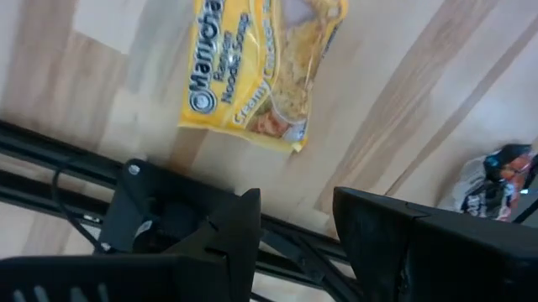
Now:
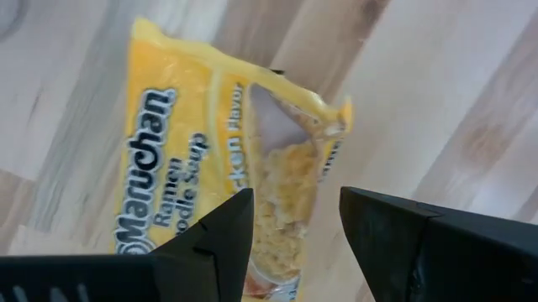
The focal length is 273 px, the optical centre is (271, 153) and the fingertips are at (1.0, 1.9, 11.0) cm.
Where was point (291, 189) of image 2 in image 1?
[303, 53]
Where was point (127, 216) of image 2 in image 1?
[196, 73]
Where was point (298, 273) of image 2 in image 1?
[305, 116]
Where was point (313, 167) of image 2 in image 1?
[318, 38]
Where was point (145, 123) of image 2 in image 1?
[208, 4]
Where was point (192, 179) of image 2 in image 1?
[239, 47]
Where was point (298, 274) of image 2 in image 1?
[305, 118]
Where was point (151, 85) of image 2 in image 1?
out of view
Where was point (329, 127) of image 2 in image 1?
[330, 9]
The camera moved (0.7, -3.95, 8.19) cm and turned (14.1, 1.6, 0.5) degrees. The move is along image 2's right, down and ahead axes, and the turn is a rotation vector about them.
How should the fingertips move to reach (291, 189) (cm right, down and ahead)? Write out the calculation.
Match in image 1: (303, 53)
Lens distortion: small
Without the rotation = (303, 53) rotated by (-14.1, -1.6, -0.5) degrees = (293, 124)
Parallax in y = 124 - 189 = -65 px
Pixels from centre = 124 - 153 = -29 px
Depth = (focal length * move down - pixels from centre * move ahead) / parallax = (273 * (-3.95) - (-29) * 8.19) / (-65) = (-1078.35 - (-237.51)) / (-65) = -840.84 / (-65) = 12.9 cm
Right of the camera = (x - centre x) * depth / focal length = (291 - 271) * 12.9 / 273 = 0.9 cm
Down from the camera = (y - centre y) * depth / focal length = (189 - 153) * 12.9 / 273 = 1.7 cm
Offset = (right, down, depth) - fingertips = (0.9, 1.7, 12.9) - (1.0, 1.9, 11.0) = (-0.1, -0.2, 1.9) cm
Between the fingers? no
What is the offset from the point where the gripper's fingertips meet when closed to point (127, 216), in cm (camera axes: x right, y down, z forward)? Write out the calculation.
Match in image 1: (196, 73)
Lens distortion: small
Without the rotation = (196, 73) rotated by (-14.1, -1.6, -0.5) degrees = (190, 143)
Parallax in y = 143 - 216 = -73 px
Pixels from centre = 143 - 153 = -10 px
Depth = (focal length * move down - pixels from centre * move ahead) / parallax = (273 * (-3.95) - (-10) * 8.19) / (-73) = (-1078.35 - (-81.9)) / (-73) = -996.45 / (-73) = 13.7 cm
Right of the camera = (x - centre x) * depth / focal length = (127 - 271) * 13.7 / 273 = -7.2 cm
Down from the camera = (y - centre y) * depth / focal length = (216 - 153) * 13.7 / 273 = 3.2 cm
Offset = (right, down, depth) - fingertips = (-7.2, 3.2, 13.7) - (1.0, 1.9, 11.0) = (-8.2, 1.3, 2.7) cm
Between the fingers? no
